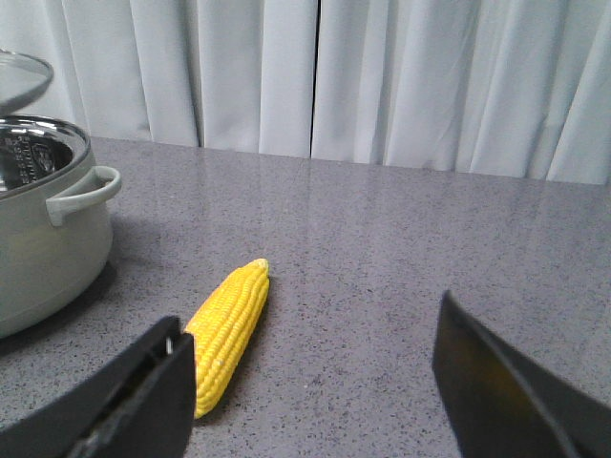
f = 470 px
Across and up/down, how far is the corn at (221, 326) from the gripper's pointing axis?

6.7 cm left and 13.5 cm down.

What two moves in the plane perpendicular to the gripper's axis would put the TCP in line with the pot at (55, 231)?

20.4 cm left and 7.3 cm down.

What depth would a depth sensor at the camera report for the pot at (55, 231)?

38.2 cm.

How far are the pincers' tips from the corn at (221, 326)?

26.0 cm.

